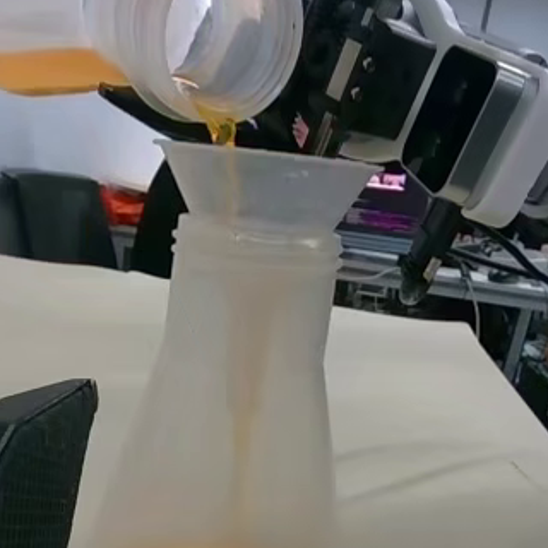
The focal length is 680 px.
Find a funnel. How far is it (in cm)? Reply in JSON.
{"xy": [225, 182], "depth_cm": 14.9}
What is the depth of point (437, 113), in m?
0.237
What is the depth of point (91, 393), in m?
0.100
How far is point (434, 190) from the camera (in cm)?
26.1
